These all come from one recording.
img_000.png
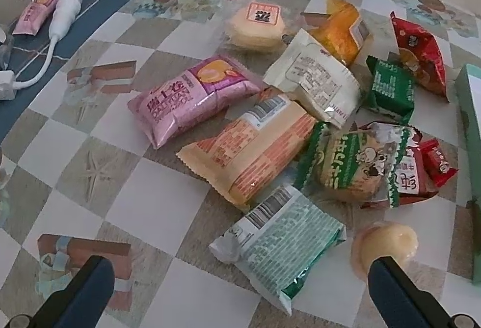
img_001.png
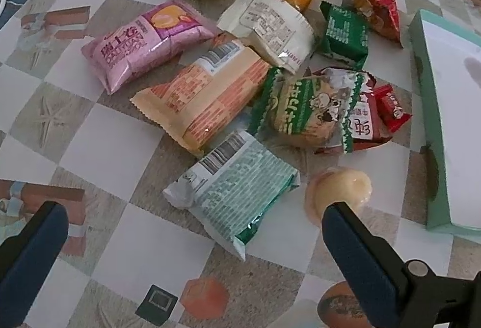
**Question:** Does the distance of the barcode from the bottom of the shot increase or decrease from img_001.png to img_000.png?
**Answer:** decrease

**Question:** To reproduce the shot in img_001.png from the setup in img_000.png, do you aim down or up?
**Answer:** down

